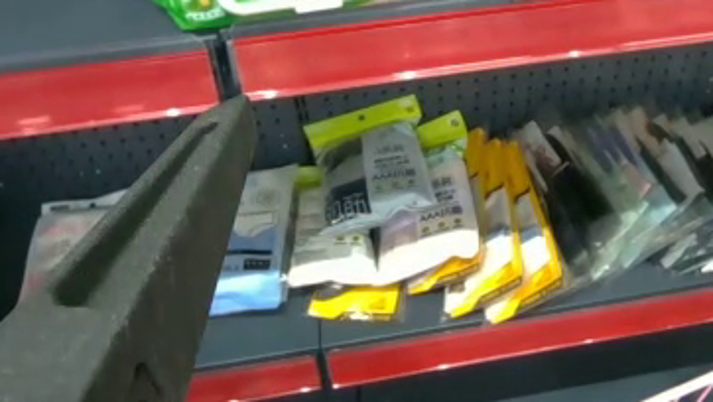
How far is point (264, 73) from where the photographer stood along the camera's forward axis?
44.3 cm

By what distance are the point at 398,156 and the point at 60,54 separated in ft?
1.411

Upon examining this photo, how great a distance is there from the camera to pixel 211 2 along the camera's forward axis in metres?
0.412

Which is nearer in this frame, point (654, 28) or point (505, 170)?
point (654, 28)

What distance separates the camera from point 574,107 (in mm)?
878

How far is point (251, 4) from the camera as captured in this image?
41.4 centimetres

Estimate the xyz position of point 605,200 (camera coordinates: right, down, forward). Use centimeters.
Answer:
(32.5, 0.0, 81.2)

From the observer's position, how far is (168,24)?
441mm

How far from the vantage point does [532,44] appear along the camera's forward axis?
0.461 meters

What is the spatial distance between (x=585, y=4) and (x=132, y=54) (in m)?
0.309

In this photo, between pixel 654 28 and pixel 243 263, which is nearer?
pixel 654 28

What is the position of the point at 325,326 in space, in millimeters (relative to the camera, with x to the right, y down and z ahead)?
(-34, 156, 846)

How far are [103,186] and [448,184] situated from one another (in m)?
0.471

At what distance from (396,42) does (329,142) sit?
42.5 cm

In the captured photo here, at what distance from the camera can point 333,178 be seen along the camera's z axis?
0.806 metres

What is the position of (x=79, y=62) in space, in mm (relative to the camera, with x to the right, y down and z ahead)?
(-172, -89, 430)

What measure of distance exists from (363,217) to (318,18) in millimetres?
354

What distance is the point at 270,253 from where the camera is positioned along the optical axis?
802 millimetres

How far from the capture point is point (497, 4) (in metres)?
0.436

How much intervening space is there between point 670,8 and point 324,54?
0.864 feet
